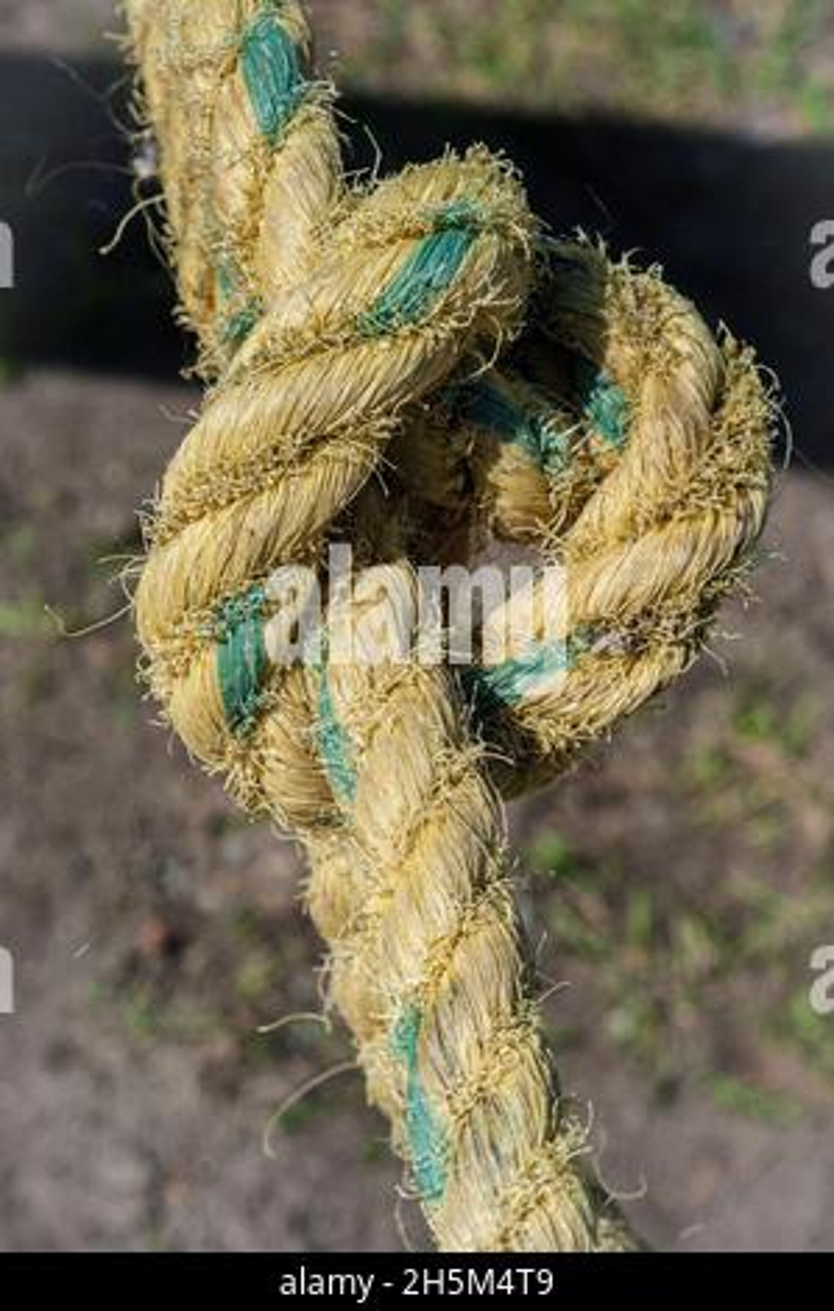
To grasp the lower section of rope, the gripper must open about 33 mm.
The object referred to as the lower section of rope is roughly 105 mm long.
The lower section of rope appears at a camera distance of 459 mm.
